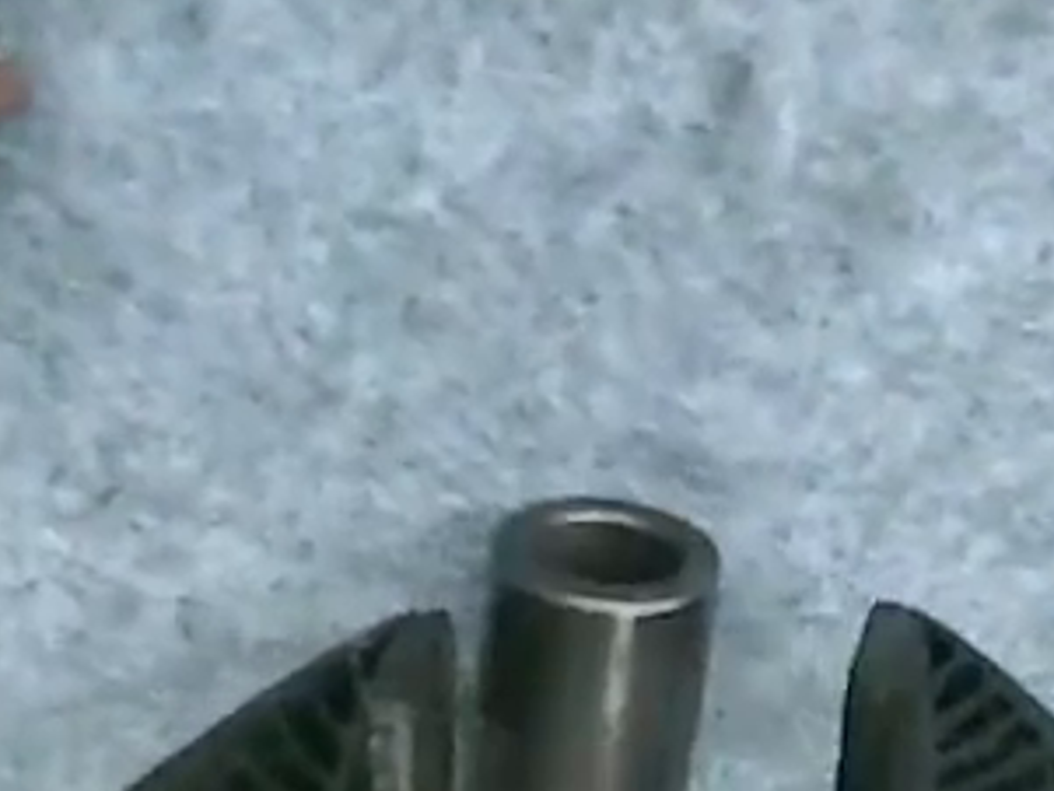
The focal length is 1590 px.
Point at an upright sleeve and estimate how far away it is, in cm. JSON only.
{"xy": [583, 740], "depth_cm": 11.0}
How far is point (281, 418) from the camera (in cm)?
12.5
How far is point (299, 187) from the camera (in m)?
0.118
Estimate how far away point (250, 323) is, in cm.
12.2
